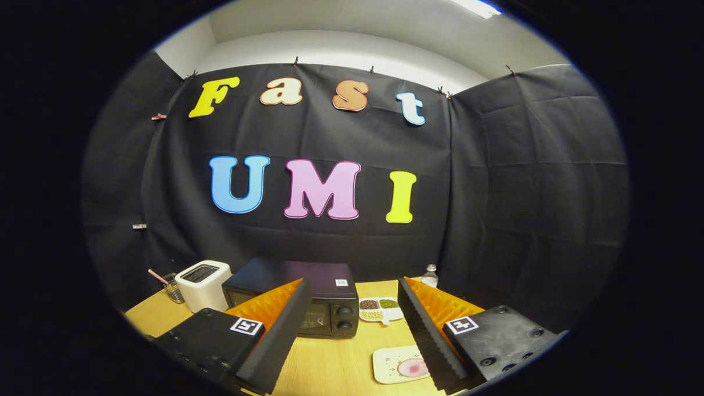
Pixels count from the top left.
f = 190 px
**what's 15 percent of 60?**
15 percent of 60 is 9.

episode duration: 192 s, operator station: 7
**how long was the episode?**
The episode lasted 192 s.

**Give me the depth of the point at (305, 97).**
Looks like 87.6 centimeters.

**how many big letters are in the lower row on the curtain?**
Three letters

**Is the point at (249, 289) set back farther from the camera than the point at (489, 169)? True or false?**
false

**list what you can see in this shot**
I can see a dark curtain with large letters on it, a toaster oven, a white box-shaped item, a holder with something sticking out, a divided dish of food, a small tray, a bottle and two gripper fingers on a wooden table.

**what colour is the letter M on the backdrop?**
The M is pinkish purple.

